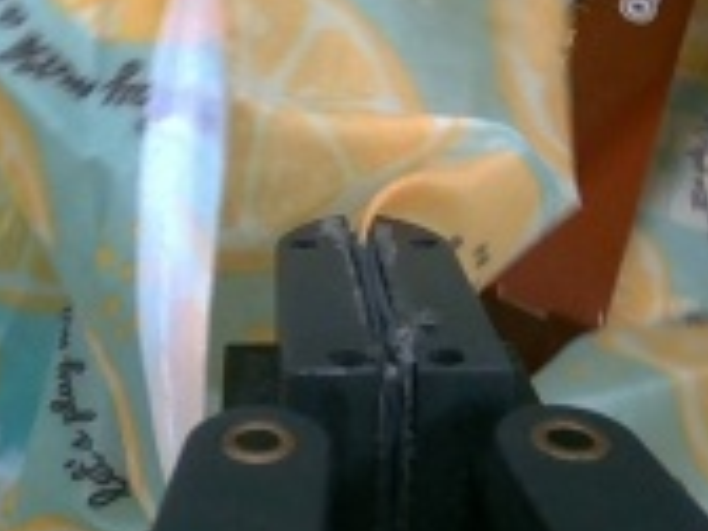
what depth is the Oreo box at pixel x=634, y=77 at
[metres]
Around 0.208m.
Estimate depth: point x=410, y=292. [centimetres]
9.2cm.
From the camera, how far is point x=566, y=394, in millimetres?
Roughly 194mm.
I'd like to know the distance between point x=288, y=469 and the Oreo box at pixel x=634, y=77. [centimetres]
It's about 16.7cm.
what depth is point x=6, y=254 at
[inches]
I'd estimate 7.1in.
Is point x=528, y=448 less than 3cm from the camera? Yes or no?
No
